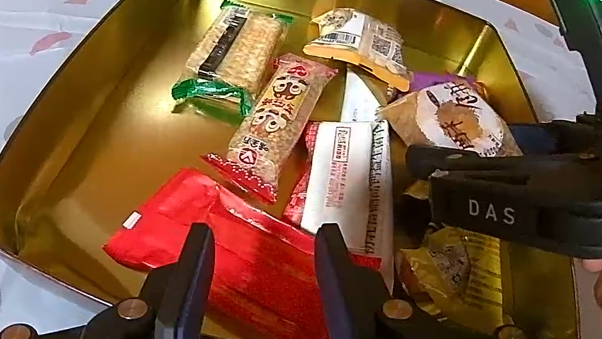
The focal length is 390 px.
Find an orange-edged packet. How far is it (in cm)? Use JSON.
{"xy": [363, 43], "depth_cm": 25.7}
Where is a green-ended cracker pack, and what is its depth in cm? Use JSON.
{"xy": [238, 52], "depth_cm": 25.5}
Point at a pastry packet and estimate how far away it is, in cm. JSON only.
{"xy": [455, 123], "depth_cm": 19.8}
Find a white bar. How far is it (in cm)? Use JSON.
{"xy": [347, 182], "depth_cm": 20.0}
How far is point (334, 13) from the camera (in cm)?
28.6
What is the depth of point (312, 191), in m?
0.198
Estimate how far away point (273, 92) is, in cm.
22.6
